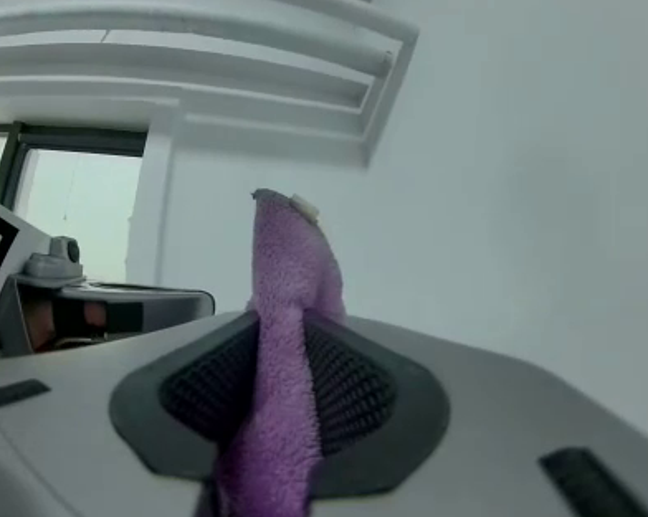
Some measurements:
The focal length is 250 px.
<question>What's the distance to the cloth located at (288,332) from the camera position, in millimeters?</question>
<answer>111</answer>
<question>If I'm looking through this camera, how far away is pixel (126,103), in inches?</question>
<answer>27.3</answer>
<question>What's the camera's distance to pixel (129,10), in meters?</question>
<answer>0.422</answer>
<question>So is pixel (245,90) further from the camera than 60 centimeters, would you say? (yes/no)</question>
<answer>Yes</answer>
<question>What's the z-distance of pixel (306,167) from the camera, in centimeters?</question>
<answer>104.7</answer>
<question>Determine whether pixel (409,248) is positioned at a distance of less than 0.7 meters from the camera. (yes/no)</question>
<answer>No</answer>
